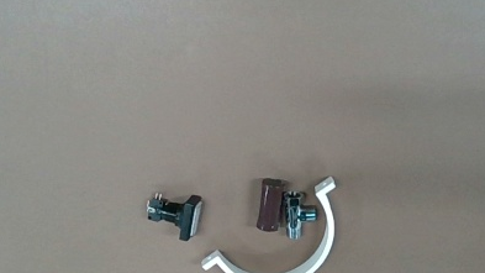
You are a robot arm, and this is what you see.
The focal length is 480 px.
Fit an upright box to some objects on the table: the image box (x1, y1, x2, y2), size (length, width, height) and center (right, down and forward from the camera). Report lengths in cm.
1. black metal fitting: [147, 193, 202, 241]; [6.5, 5.0, 2.7]; [-8.4, 9.9, 59.4] cm
2. dark brown cylinder: [257, 178, 286, 232]; [6.2, 2.8, 2.4]; [3.5, 8.3, 59.0] cm
3. black metal fitting: [284, 191, 317, 240]; [5.7, 3.9, 1.8]; [7.2, 9.7, 59.7] cm

